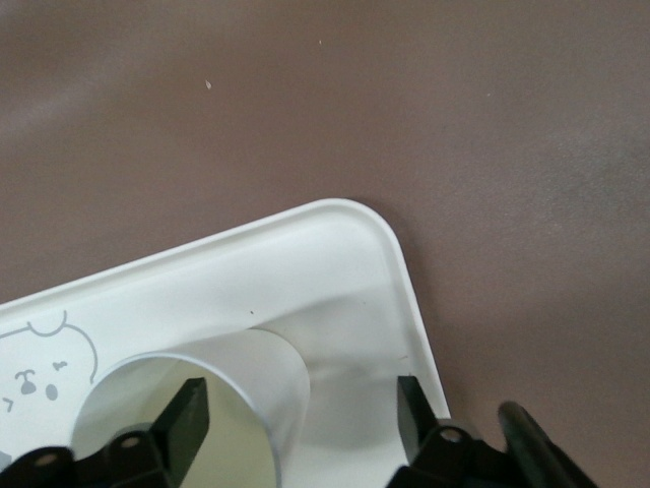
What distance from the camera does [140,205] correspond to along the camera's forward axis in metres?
0.23

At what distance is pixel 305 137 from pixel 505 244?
0.11 meters

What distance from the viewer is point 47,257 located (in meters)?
0.24

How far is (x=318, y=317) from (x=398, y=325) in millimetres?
40

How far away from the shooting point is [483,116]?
7.41 inches

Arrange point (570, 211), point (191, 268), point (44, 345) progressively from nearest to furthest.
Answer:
1. point (570, 211)
2. point (191, 268)
3. point (44, 345)

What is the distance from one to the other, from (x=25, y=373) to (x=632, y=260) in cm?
33.8

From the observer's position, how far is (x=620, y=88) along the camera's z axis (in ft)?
0.58

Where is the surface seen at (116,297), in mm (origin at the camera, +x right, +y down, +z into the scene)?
(-123, 30, 227)

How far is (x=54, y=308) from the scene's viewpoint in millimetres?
236

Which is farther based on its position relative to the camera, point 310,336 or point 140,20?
point 140,20

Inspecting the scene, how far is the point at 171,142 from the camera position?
0.724 feet

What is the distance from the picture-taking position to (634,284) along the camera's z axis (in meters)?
0.18

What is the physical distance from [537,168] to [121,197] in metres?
0.22

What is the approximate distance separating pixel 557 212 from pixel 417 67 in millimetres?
97

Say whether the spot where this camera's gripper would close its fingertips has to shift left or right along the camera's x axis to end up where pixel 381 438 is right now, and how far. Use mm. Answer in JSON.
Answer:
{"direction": "right", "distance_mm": 38}

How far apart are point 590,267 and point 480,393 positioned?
0.256 feet

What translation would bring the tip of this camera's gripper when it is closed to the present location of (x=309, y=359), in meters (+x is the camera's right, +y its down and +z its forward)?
(0.001, -0.001, 0.039)

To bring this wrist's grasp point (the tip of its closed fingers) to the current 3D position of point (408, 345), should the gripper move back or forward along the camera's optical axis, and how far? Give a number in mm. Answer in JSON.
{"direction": "forward", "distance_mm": 29}

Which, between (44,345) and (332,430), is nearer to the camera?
(332,430)

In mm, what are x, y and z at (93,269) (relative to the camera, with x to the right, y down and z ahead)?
(-139, 14, 231)

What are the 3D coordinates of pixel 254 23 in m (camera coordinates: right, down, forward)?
(-0.039, -0.120, 0.210)

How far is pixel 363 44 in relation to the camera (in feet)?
0.65

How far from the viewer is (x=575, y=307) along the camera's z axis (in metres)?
0.18

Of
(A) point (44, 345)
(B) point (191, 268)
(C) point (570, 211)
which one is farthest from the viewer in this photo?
(A) point (44, 345)

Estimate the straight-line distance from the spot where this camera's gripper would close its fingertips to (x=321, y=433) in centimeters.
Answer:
5.3

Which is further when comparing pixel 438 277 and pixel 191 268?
pixel 191 268
